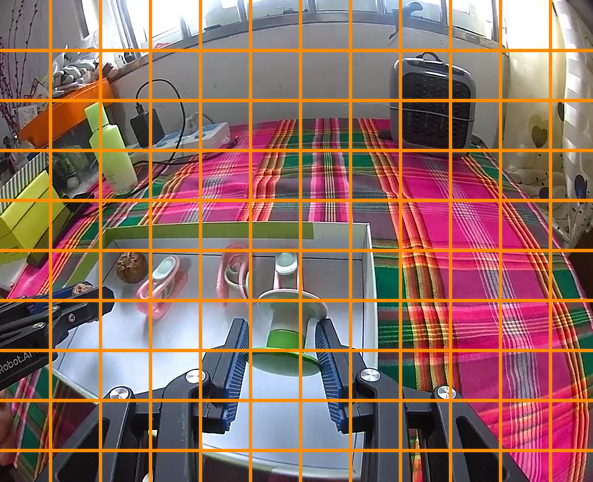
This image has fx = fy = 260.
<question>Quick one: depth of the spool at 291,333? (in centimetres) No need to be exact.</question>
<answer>approx. 10 centimetres</answer>
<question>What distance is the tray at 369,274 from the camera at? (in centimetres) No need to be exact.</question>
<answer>approx. 14 centimetres</answer>
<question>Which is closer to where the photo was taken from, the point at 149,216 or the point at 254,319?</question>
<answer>the point at 254,319</answer>
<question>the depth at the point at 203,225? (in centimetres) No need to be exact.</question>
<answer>approx. 19 centimetres</answer>
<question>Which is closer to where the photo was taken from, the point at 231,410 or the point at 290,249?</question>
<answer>the point at 231,410</answer>
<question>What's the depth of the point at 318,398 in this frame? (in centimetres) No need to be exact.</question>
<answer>approx. 12 centimetres</answer>
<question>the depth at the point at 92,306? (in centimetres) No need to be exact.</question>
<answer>approx. 12 centimetres</answer>
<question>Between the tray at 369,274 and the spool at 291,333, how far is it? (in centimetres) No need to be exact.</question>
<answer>approx. 6 centimetres</answer>
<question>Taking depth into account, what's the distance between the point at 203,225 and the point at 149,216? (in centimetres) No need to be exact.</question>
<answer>approx. 13 centimetres</answer>
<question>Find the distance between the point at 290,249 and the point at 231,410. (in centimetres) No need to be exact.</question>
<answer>approx. 12 centimetres</answer>
